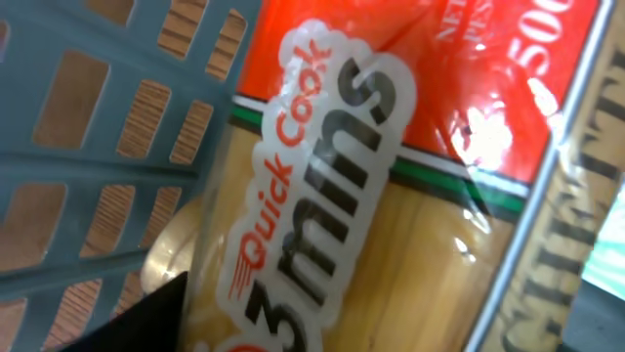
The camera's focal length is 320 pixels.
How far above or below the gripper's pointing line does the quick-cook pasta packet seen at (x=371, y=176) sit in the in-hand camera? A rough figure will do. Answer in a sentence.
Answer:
Moving 45 mm up aligns it.
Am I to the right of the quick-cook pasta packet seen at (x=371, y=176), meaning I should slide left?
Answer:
no
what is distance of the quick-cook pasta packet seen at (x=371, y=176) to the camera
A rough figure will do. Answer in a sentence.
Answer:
That's 62 mm.
